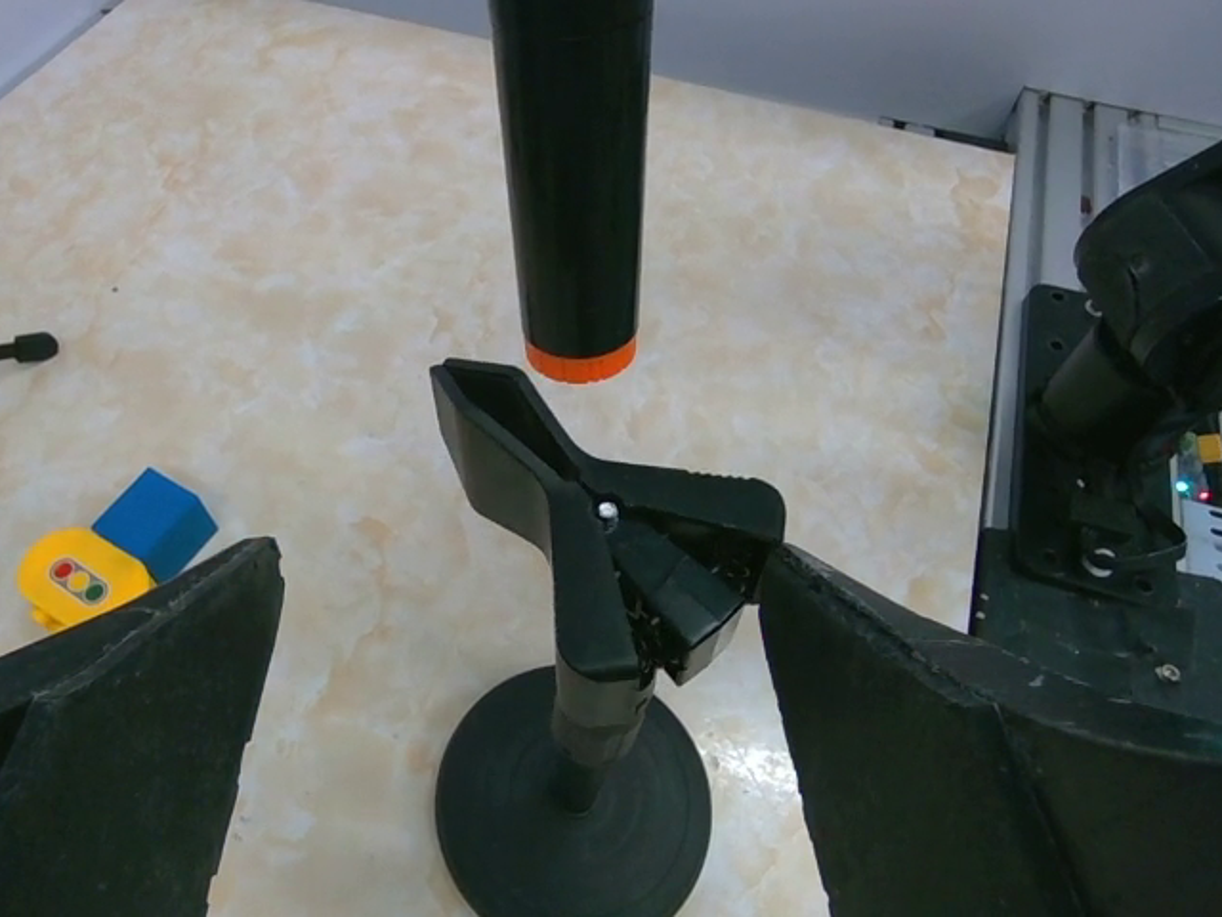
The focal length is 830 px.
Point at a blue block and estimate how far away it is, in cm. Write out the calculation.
Location: (157, 524)
Endpoints: (132, 554), (187, 491)
Span in pixels = √((187 − 132)² + (554 − 491)²) = 84 px
Actual span ≈ 3.6 cm
Distance = focal length × actual span ÷ span in pixels = 830 × 3.6 ÷ 84 = 35.6 cm
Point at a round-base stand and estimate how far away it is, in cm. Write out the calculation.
Location: (547, 860)
Endpoints: (436, 792), (709, 792)
Span in pixels = 709 − 436 = 273 px
Actual span ≈ 10.9 cm
Distance = focal length × actual span ÷ span in pixels = 830 × 10.9 ÷ 273 = 33.1 cm
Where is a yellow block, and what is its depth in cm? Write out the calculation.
Location: (79, 577)
Endpoints: (26, 597), (122, 552)
Span in pixels = √((122 − 26)² + (597 − 552)²) = 106 px
Actual span ≈ 4.3 cm
Distance = focal length × actual span ÷ span in pixels = 830 × 4.3 ÷ 106 = 33.7 cm
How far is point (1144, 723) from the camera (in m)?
0.072
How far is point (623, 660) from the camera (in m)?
0.133
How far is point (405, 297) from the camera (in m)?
0.493
